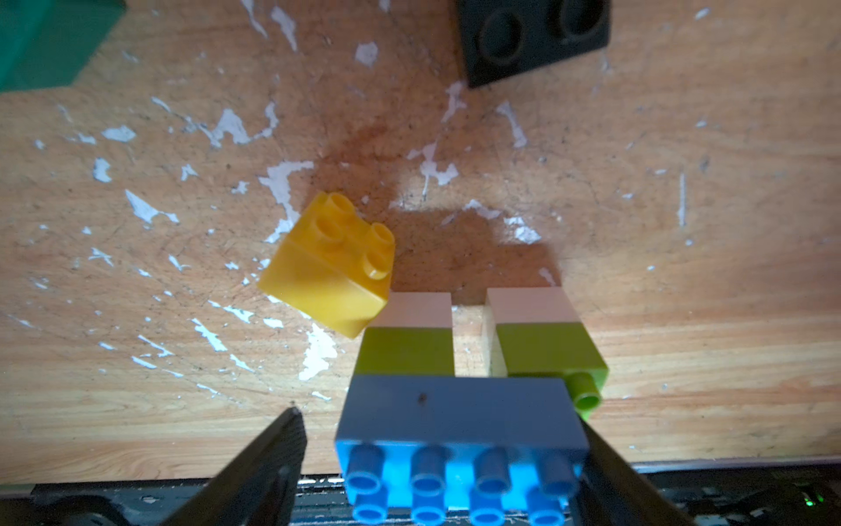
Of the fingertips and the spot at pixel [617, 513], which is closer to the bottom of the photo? The spot at pixel [617, 513] is nearer the bottom of the photo than the fingertips.
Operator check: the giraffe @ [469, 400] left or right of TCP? My answer: right.
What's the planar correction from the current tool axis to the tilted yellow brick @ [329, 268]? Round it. Aligning the claw with the tilted yellow brick @ [329, 268] in the gripper's frame takes 1 in to the left and 2 in up.
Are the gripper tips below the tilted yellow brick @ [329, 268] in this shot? Yes.
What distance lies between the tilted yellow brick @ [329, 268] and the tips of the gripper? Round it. About 2 in from the tilted yellow brick @ [329, 268].
